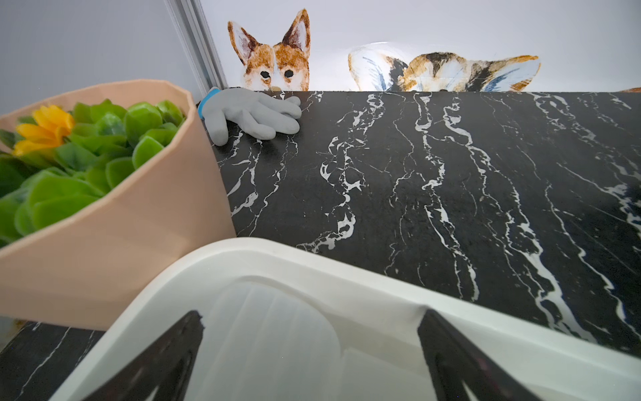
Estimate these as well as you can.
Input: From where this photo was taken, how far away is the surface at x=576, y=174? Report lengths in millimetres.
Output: 228 millimetres
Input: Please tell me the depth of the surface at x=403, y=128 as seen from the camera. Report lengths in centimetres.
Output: 30.4 centimetres
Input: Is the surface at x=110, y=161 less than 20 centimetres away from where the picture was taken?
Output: Yep
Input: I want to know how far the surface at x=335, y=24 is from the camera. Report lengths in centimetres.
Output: 36.4 centimetres
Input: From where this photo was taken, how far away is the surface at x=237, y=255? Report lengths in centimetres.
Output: 12.0 centimetres
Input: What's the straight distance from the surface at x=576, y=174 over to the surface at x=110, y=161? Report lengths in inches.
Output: 14.8 inches
